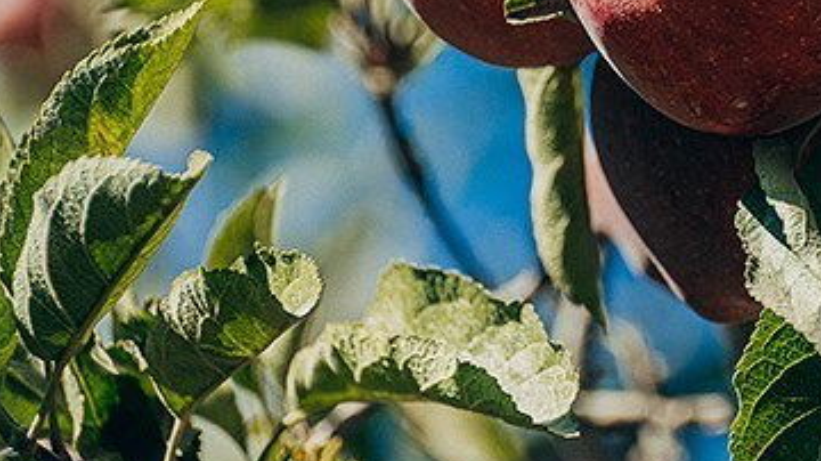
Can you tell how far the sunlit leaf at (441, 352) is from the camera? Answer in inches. 22.7 in.
